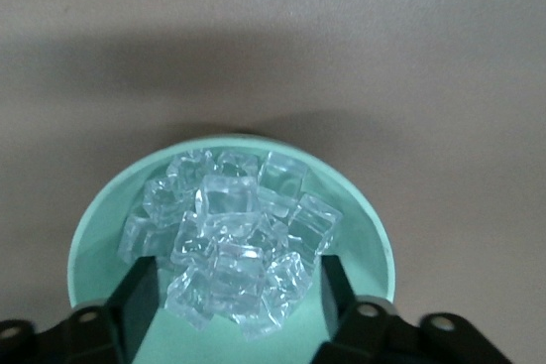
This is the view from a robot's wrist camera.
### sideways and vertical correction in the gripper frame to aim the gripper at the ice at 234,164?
2 mm left; 44 mm up.

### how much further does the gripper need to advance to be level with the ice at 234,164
Approximately 11 mm.

